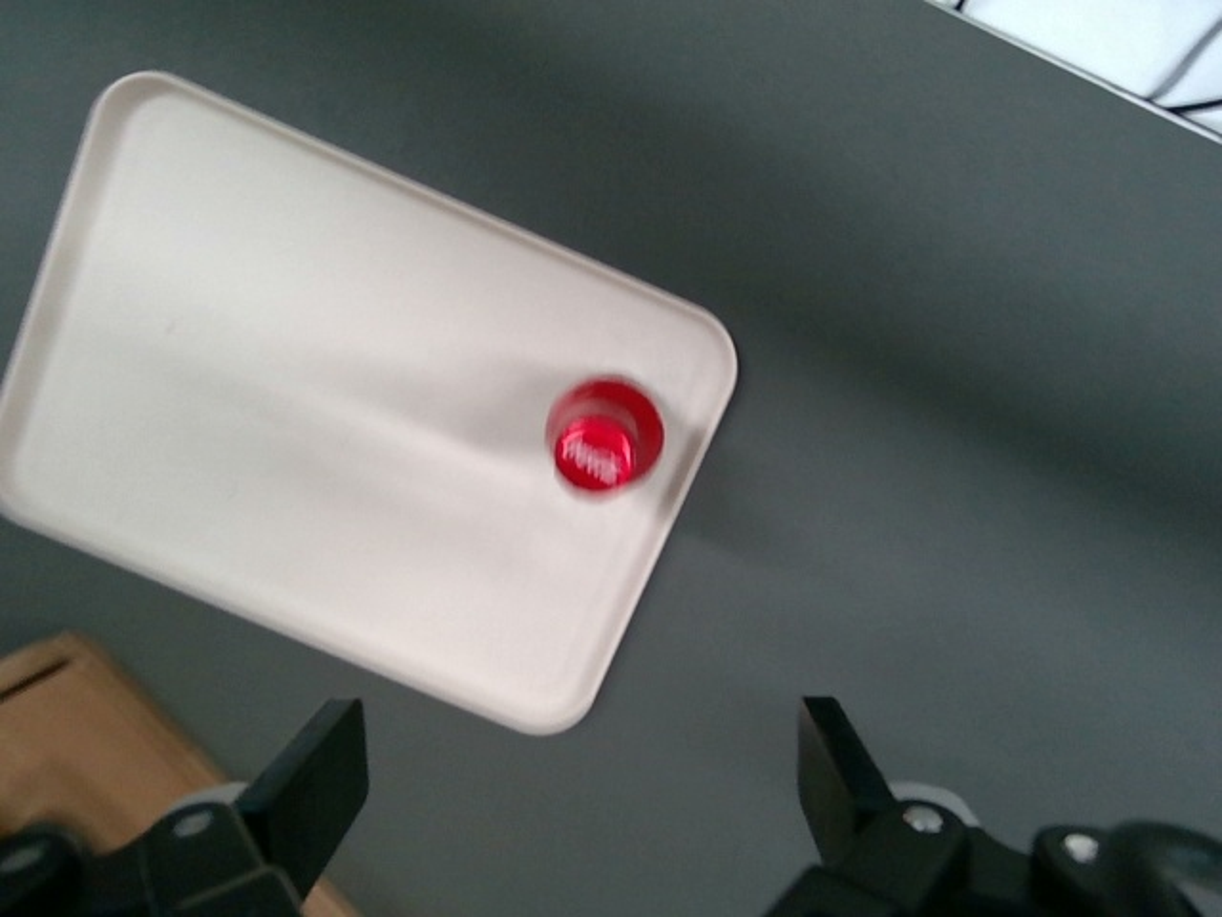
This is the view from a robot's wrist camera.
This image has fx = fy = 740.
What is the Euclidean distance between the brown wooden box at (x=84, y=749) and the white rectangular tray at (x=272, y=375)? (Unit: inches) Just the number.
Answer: 9
